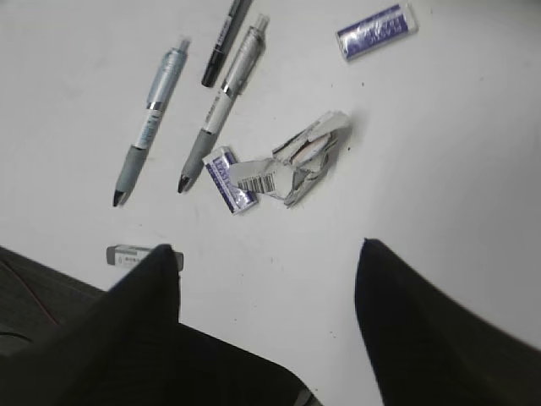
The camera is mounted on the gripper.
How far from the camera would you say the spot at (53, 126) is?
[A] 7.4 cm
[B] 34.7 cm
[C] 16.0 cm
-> B
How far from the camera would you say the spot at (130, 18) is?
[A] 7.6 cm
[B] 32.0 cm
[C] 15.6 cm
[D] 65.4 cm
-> B
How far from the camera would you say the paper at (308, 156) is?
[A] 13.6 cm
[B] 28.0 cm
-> B
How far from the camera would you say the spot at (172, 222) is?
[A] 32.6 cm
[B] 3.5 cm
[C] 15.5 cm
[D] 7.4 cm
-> A
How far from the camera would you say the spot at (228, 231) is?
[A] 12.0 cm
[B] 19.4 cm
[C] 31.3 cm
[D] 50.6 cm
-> C
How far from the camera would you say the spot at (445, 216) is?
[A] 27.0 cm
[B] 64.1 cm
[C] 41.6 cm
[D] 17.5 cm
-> A
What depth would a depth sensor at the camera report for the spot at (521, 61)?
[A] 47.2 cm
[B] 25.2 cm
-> B
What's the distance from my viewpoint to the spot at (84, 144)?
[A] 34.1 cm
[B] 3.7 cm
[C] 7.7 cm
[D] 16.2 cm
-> A
